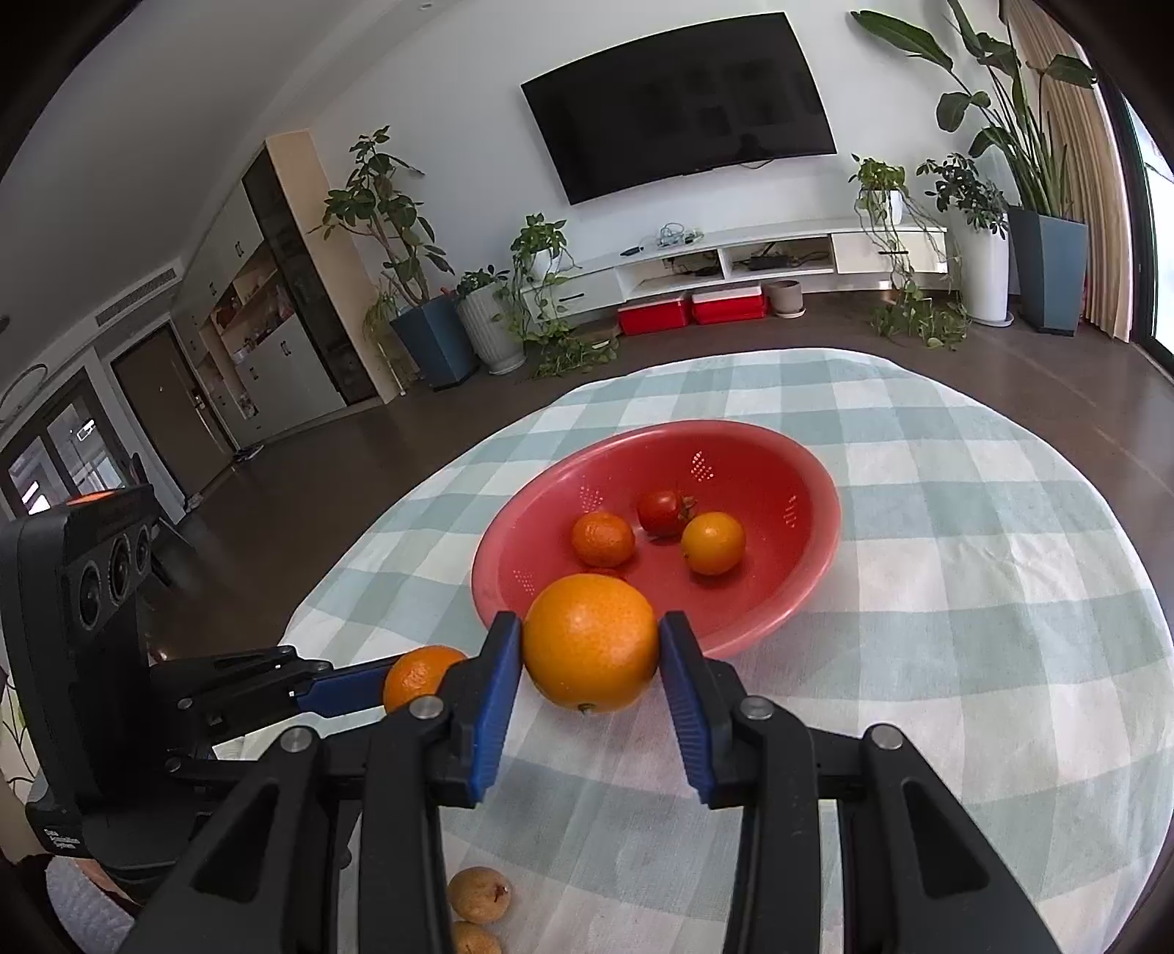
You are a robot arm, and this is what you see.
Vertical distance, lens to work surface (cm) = 20.2
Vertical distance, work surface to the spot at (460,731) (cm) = 13.7
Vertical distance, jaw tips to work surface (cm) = 9.8
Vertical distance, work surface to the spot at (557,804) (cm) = 0.0
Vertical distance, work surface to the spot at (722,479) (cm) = 2.3
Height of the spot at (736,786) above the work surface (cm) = 12.0
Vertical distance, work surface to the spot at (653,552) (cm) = 0.0
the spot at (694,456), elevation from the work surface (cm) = 3.4
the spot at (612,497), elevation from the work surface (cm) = 2.1
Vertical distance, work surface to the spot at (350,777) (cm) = 14.4
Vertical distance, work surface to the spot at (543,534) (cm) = 3.1
